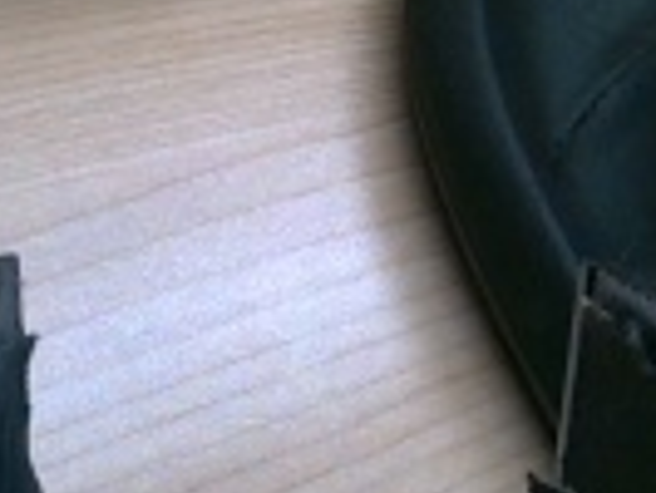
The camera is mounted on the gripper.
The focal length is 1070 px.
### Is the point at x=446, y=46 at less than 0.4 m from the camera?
Yep

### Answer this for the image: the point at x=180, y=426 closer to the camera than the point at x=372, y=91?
Yep

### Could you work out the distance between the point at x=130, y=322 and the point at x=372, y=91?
roughly 0.068 m

